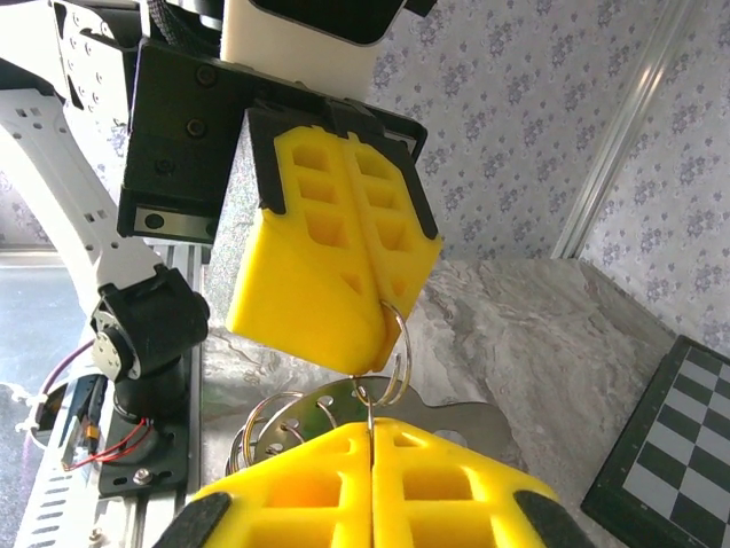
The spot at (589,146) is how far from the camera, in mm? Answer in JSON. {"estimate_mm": 819}
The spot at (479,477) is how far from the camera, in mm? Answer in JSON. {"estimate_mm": 68}
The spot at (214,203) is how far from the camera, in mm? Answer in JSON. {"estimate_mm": 150}
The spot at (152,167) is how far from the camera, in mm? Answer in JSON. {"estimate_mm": 134}
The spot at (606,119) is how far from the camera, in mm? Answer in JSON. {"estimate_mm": 797}
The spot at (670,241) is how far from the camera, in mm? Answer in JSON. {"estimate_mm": 741}
